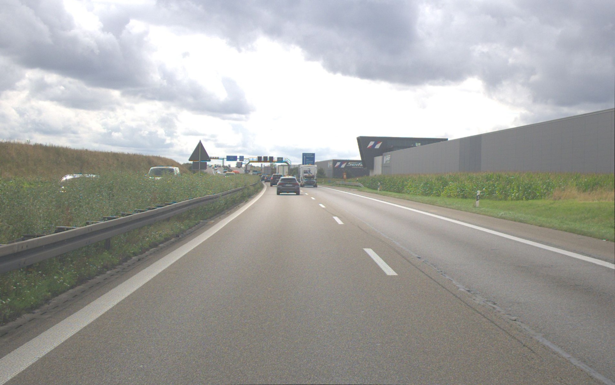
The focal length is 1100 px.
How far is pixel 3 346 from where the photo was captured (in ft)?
32.7

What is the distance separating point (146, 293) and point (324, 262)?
5.54 metres

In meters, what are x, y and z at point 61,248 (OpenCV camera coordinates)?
(-3.12, 0.76, 14.08)

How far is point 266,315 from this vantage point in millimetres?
12085

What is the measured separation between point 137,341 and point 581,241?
58.5ft

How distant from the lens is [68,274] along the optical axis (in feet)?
50.0

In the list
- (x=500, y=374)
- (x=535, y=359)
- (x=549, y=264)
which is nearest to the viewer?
(x=500, y=374)

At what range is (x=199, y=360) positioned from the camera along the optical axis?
356 inches

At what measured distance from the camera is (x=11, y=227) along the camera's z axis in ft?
41.1

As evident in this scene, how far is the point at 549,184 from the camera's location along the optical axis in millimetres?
59121

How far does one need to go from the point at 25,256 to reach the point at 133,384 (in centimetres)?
470

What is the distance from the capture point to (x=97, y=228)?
16.2m

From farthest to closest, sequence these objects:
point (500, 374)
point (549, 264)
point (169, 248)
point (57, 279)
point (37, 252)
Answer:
point (169, 248), point (549, 264), point (57, 279), point (37, 252), point (500, 374)

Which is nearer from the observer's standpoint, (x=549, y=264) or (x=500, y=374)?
(x=500, y=374)

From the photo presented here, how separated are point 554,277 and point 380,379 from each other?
9206 millimetres

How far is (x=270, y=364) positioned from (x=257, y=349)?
0.78 metres

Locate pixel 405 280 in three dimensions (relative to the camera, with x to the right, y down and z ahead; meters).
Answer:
(1.48, 1.34, 16.16)

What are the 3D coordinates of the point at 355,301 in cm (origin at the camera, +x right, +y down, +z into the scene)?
(61, 137, 1341)

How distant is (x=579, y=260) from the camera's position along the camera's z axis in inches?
786

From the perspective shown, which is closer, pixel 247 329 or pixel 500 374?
pixel 500 374

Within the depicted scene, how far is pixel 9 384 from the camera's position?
8.03m

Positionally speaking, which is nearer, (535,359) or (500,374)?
(500,374)

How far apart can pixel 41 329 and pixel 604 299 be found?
6.94m
